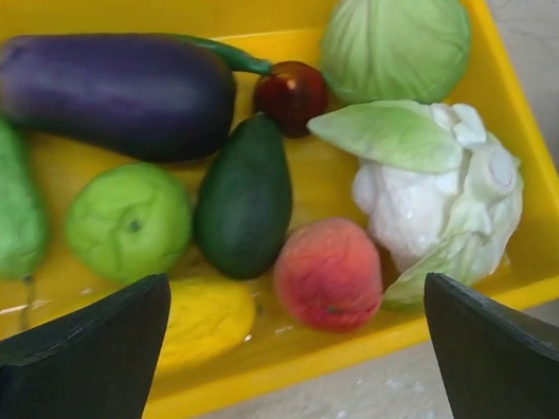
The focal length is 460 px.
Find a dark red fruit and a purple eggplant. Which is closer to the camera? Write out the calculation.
Dark red fruit: pixel (289, 91), depth ≈ 28.9 cm
Purple eggplant: pixel (127, 91), depth ≈ 24.0 cm
Compare the depths: 24.0 < 28.9
Closer to the camera: purple eggplant
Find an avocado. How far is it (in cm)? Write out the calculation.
Location: (242, 210)
Edge pixels: (229, 276), (263, 114)
Apparent size = √((263 − 229)² + (276 − 114)²) = 166 px
Real size ≈ 9.8 cm
Depth = focal length × real size / apparent size = 460 × 9.8 / 166 = 27.2 cm
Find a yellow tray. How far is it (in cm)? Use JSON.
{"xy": [258, 6], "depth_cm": 32.4}
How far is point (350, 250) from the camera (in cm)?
24.8
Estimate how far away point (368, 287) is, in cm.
24.7
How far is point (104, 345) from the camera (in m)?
0.095
